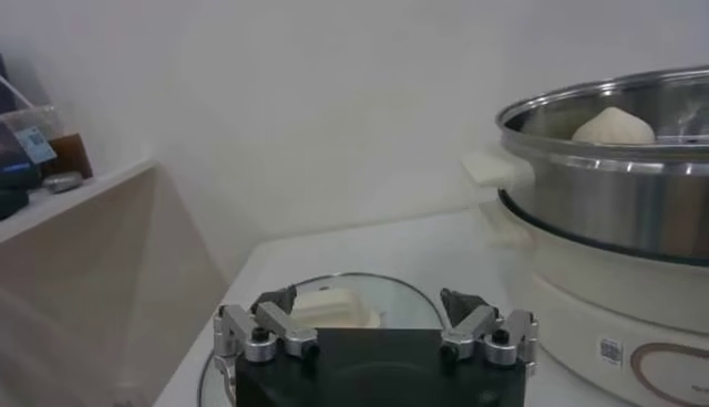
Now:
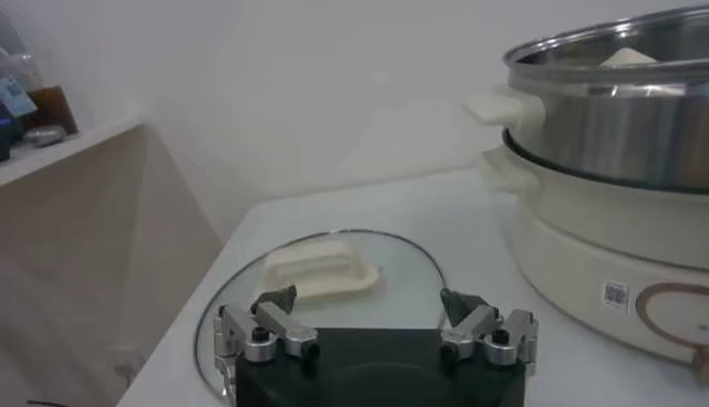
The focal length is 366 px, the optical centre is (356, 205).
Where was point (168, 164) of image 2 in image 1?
[177, 204]
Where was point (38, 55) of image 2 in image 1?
[59, 106]
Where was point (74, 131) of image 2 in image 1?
[90, 175]
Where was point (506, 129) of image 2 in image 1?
[500, 189]
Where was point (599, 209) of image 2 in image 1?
[590, 269]
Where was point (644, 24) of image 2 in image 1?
[627, 84]
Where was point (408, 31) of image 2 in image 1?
[408, 81]
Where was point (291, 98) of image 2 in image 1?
[297, 143]
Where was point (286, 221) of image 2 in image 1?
[290, 262]
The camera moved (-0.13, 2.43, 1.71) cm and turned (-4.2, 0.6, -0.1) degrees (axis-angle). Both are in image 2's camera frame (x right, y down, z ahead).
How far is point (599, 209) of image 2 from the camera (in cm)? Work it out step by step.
Same point in image 1: (590, 269)
Lens distortion: small
With the camera's turn undone = (590, 269) rotated by (4.2, -0.6, 0.1) degrees = (582, 242)
Parallax in y = 242 - 209 = 33 px
Pixels from centre = 242 - 205 = 37 px
Depth = (focal length · move down - pixels from centre · move ahead) / parallax = (366 · 2.43 - 37 · 1.71) / 33 = (889.38 - 63.27) / 33 = 826.11 / 33 = 25.0 cm
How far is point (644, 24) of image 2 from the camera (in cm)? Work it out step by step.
Same point in image 1: (627, 84)
Lens distortion: small
With the camera's turn undone = (627, 84) rotated by (4.2, -0.6, 0.1) degrees = (629, 55)
Parallax in y = 55 - 24 = 31 px
Pixels from centre = 55 - 205 = -150 px
Depth = (focal length · move down - pixels from centre · move ahead) / parallax = (366 · 2.43 - (-150) · 1.71) / 31 = (889.38 - (-256.5)) / 31 = 1145.88 / 31 = 37.0 cm
